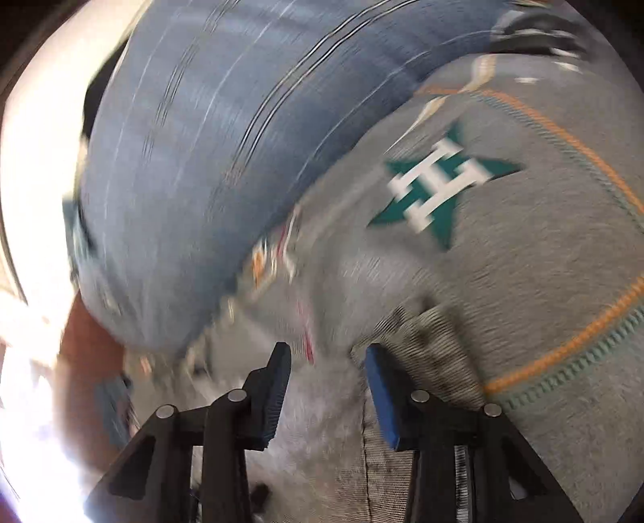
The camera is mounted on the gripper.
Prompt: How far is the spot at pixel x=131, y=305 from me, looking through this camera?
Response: 18.5 in

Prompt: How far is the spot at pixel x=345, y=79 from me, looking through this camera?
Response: 8.1 in

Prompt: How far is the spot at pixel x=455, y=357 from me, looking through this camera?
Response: 3.6 in

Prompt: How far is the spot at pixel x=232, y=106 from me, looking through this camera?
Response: 8.6 in

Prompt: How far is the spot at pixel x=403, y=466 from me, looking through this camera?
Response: 3.5 in

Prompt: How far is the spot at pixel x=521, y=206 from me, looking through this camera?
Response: 3.4 in

